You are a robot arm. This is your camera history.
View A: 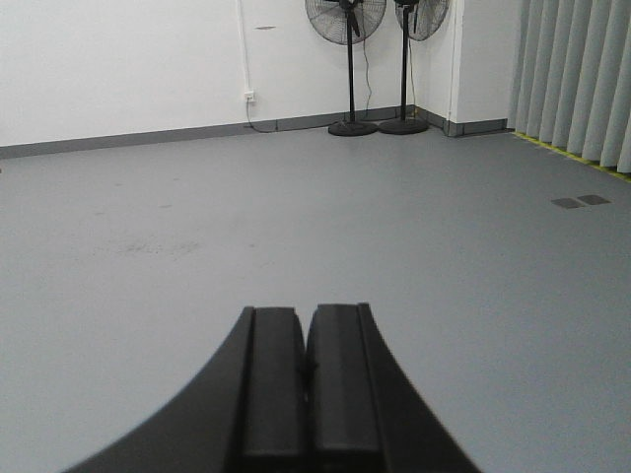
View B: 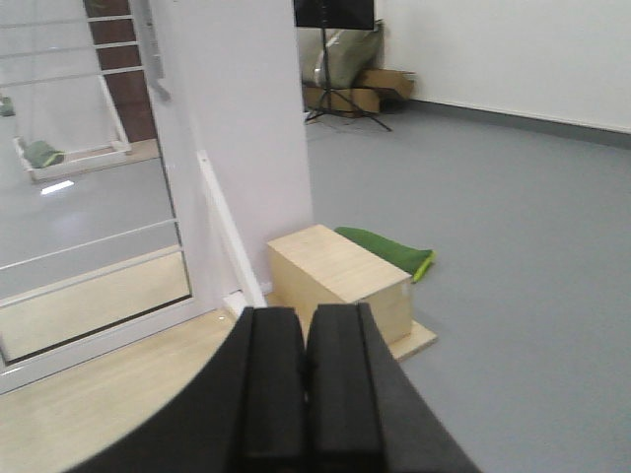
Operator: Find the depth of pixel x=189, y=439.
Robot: Pixel x=189, y=439 lies at roughly 0.08 meters from the camera.
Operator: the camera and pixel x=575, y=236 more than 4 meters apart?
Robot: no
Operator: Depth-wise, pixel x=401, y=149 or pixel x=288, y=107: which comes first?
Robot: Looking at pixel x=401, y=149 and pixel x=288, y=107, what sits nearer the lens is pixel x=288, y=107.
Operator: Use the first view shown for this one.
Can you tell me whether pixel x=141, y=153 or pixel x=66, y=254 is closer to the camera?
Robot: When pixel x=141, y=153 and pixel x=66, y=254 are compared by distance to the camera, the closer is pixel x=66, y=254.
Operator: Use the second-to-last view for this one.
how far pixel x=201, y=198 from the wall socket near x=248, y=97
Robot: The distance separating pixel x=201, y=198 and the wall socket near x=248, y=97 is roughly 1.40 meters.
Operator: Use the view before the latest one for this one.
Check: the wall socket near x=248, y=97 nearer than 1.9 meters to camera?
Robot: no
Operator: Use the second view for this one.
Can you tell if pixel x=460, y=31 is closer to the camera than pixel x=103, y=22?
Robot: no
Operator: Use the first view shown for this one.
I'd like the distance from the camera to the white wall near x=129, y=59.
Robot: The white wall near x=129, y=59 lies at roughly 3.57 meters from the camera.
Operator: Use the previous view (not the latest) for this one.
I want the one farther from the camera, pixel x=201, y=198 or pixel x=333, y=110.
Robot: Between pixel x=333, y=110 and pixel x=201, y=198, the one that lies farther from the camera is pixel x=333, y=110.
